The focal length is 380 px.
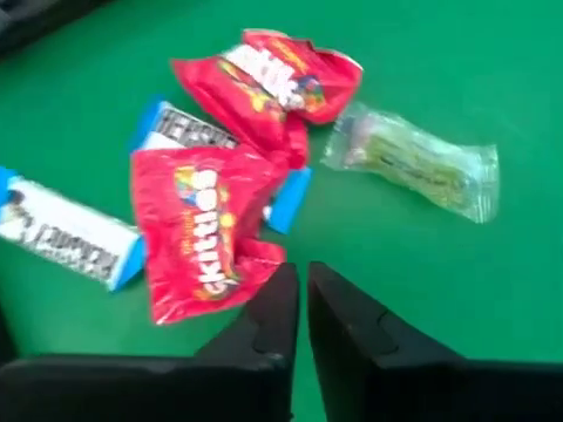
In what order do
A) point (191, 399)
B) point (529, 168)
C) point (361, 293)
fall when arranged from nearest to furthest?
point (191, 399), point (361, 293), point (529, 168)

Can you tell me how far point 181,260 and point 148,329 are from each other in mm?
48

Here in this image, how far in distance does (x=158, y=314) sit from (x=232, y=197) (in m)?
0.06

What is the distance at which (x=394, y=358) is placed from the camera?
0.06 m

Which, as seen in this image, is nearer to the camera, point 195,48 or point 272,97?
point 272,97

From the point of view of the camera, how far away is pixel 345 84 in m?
0.16

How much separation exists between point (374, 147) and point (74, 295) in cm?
15.7

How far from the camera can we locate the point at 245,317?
7.2 cm

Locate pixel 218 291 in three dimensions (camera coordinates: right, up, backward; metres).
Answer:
(-0.026, -0.033, -0.152)

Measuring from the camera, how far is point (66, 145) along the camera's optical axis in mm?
185

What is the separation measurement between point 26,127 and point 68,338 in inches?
4.32

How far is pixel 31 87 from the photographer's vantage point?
0.19m

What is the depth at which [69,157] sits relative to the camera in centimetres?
18.4

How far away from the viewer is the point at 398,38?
18.9 centimetres

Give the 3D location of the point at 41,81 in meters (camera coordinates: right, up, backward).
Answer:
(-0.126, 0.068, -0.189)

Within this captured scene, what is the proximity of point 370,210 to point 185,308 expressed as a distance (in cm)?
9.3

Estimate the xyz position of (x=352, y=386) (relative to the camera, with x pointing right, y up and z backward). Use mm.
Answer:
(11, -27, -60)

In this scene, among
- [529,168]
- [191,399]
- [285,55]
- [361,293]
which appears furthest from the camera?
[529,168]

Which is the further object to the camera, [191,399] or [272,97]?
[272,97]

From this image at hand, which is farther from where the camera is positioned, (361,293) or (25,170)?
(25,170)

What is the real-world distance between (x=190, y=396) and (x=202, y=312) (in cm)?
12.3

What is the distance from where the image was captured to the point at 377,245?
0.578ft

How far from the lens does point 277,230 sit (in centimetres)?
17.4
